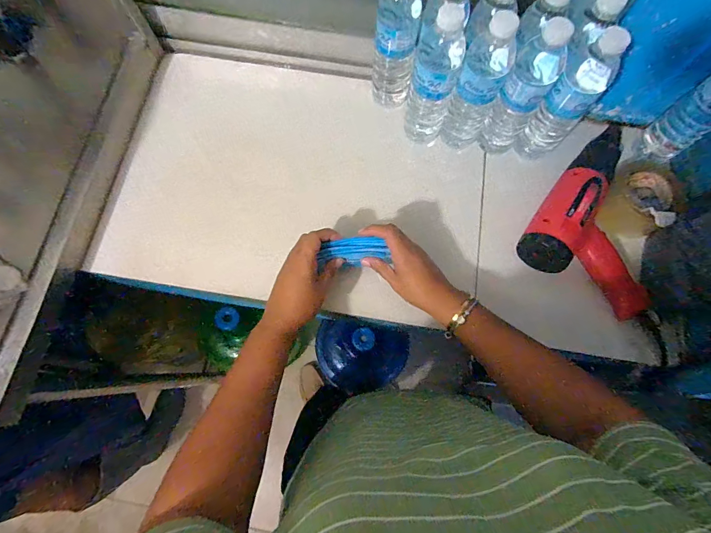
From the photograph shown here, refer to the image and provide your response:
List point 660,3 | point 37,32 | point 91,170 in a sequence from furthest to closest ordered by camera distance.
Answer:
point 37,32
point 91,170
point 660,3

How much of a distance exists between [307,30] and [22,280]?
1.817 feet

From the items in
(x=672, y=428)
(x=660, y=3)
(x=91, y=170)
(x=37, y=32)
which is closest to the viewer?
(x=672, y=428)

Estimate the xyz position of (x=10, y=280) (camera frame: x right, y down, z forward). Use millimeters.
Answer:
(-457, 19, 481)

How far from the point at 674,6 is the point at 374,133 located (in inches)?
16.79

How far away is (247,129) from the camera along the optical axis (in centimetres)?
65.3

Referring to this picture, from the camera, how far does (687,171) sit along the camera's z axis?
0.554m

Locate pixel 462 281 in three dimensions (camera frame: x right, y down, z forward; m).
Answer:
(0.168, 0.024, 0.555)

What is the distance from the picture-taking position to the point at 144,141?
23.54 inches

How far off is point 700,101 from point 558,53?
241 mm

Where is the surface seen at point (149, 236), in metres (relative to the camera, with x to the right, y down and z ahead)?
(-0.345, -0.050, 0.603)

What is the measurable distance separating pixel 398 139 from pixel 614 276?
39.5 centimetres

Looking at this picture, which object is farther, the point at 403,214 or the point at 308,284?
the point at 403,214

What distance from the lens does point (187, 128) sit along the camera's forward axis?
62.3cm

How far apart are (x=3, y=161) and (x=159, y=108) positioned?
0.833 ft

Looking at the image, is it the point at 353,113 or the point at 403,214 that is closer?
the point at 403,214

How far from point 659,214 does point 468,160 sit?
10.83 inches

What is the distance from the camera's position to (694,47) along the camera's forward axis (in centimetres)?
46.6

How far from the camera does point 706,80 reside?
0.475m

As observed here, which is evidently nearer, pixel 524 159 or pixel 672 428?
pixel 672 428

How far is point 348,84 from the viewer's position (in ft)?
2.074

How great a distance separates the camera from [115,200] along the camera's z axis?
0.571 meters

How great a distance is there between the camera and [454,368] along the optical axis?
1.425 ft
